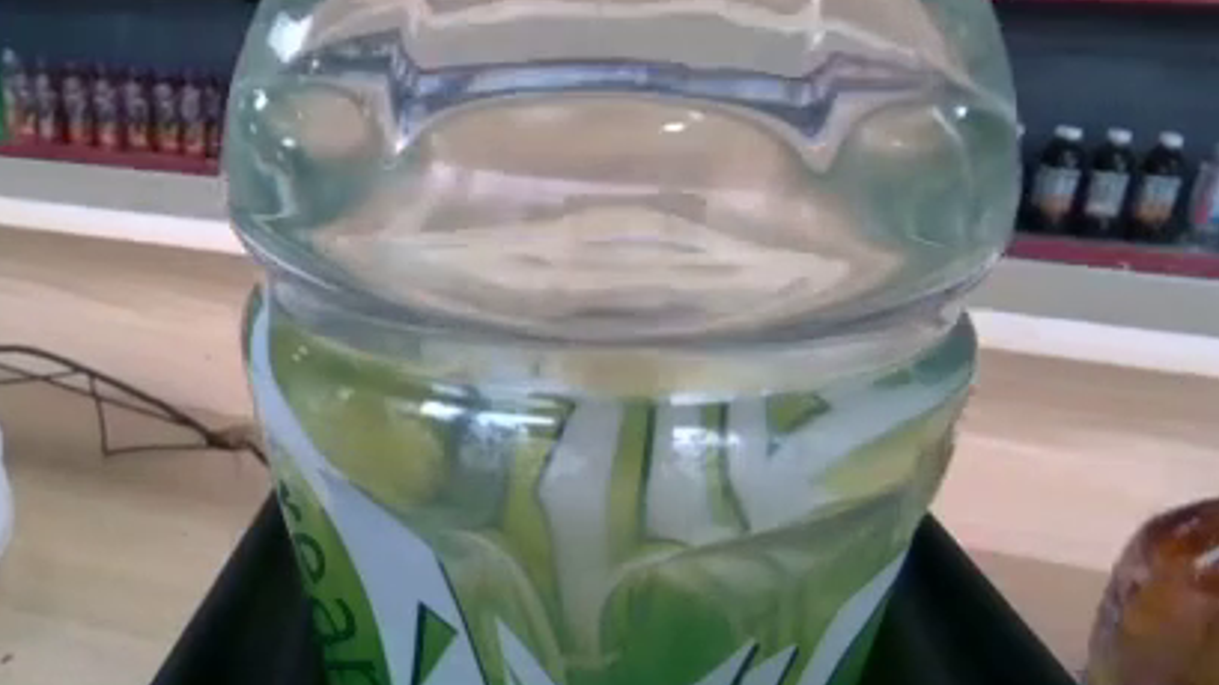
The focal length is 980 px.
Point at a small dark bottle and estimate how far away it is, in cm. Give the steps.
Pixel: (1160, 174)
Edges: (1151, 239), (1163, 135)
Span in the image = sqrt((1163 - 1151)**2 + (239 - 135)**2) = 105 px
Actual span ~ 17.0 cm
Depth = focal length * actual span / span in the image = 980 * 17.0 / 105 = 158.7 cm
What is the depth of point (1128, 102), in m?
1.668
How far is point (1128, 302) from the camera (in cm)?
47.1
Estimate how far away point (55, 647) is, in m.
0.492
